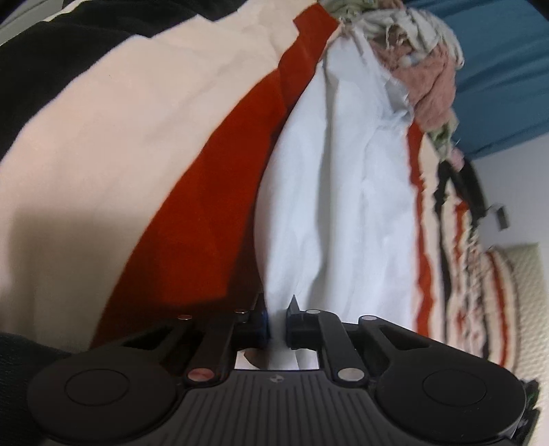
Operator: Relative to the camera, is the surface at (84, 207) nearer than the surface at (421, 310)? Answer yes or no.
Robot: yes
Operator: Along the camera's optical axis, how much farther is the surface at (494, 221) than the surface at (425, 264)? Roughly is fine. Answer in a sentence.
Robot: From the viewpoint, the surface at (494, 221) is farther than the surface at (425, 264) by approximately 94 cm.
Operator: Is the surface at (140, 205) set back farther from the camera than the surface at (181, 35)? Answer yes or no.
Robot: no
Operator: Roughly how far is the surface at (421, 310) from the surface at (425, 264) in the actual scene? Roughly is fine. Answer in a sentence.
Robot: The surface at (421, 310) and the surface at (425, 264) are 10 cm apart.
Operator: What's the camera depth reading for the surface at (470, 91)? Roughly is fine. Answer in a sentence.
Robot: Measured from the camera, the surface at (470, 91) is 119 cm away.
